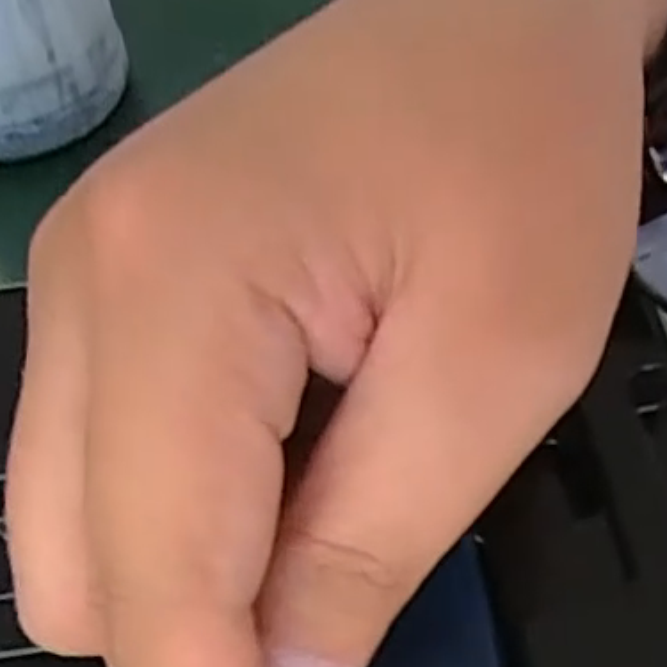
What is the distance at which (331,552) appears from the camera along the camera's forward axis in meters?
0.119

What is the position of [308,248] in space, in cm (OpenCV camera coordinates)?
(-0.3, -0.9, 11.0)

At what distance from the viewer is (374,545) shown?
118 mm

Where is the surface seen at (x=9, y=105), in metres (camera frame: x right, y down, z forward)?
(-0.113, -0.078, 0.364)

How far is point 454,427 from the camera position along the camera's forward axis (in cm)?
11.6

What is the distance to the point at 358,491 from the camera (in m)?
0.118

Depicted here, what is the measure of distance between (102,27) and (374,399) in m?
0.298

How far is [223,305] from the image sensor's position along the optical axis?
0.106 meters

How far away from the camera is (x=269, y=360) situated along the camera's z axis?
0.109 metres

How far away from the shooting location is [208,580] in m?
0.107

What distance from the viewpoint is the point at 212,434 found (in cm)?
10.6

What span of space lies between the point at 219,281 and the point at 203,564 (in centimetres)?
3.0

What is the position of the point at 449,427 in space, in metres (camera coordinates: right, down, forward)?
(0.013, 0.011, 0.116)

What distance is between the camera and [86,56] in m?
0.372
